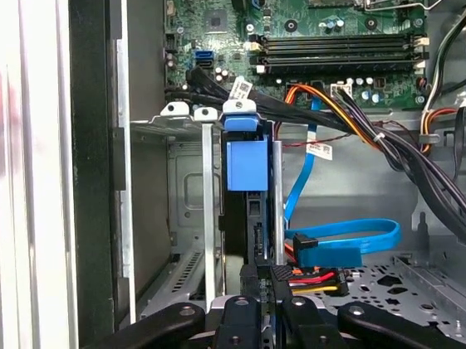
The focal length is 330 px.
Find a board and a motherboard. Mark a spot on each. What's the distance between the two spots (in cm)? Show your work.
Board: pixel (203, 21), depth ≈ 31.4 cm
Motherboard: pixel (277, 19), depth ≈ 31.2 cm
Difference in the image plane ≈ 7.0 cm
Depth difference = 31.4 − 31.2 = 0.2 cm
Distance = √(difference in the image plane² + depth difference²) = √(7.0² + 0.2²) = 7.0 cm
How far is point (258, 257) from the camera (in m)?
0.176
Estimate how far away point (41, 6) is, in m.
0.342
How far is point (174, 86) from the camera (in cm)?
30.5
